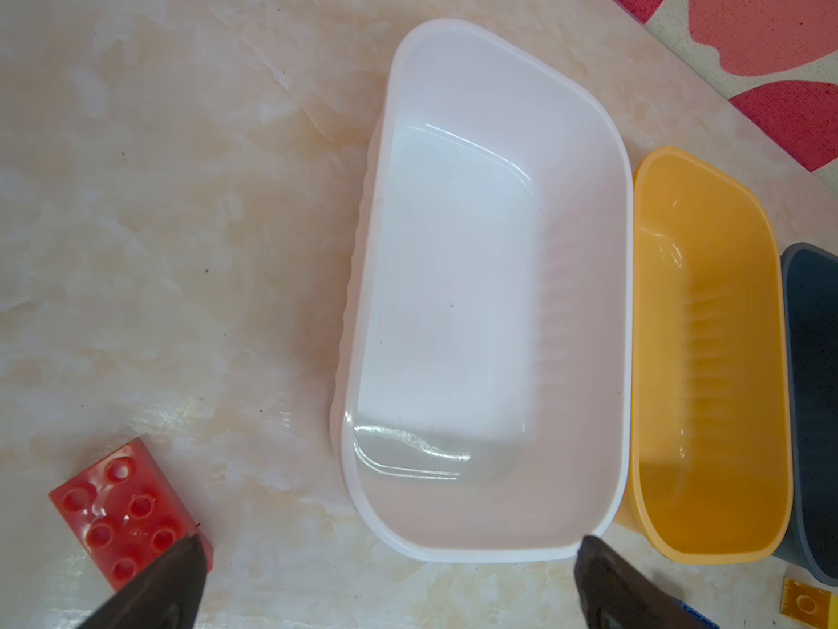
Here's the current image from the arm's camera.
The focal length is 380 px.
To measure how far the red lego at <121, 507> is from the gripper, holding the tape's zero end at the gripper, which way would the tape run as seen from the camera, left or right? left
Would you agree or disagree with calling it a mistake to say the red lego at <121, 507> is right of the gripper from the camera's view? agree
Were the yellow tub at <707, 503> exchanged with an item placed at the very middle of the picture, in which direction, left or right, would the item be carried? right
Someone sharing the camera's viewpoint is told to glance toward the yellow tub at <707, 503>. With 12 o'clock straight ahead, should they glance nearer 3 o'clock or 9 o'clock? 3 o'clock
